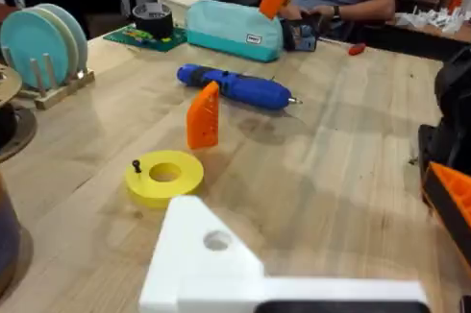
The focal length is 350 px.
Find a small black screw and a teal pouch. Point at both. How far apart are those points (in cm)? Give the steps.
Small black screw: at (136, 165), depth ≈ 40.0 cm
Teal pouch: at (235, 29), depth ≈ 76.1 cm
Offset across the image ≈ 29.9 cm
Depth offset = 76.1 - 40.0 = 36.1 cm
Distance = sqrt(offset across the image^2 + depth offset^2) = sqrt(29.9^2 + 36.1^2) = 46.9 cm
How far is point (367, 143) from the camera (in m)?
0.54
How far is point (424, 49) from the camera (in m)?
1.72
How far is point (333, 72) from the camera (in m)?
0.76
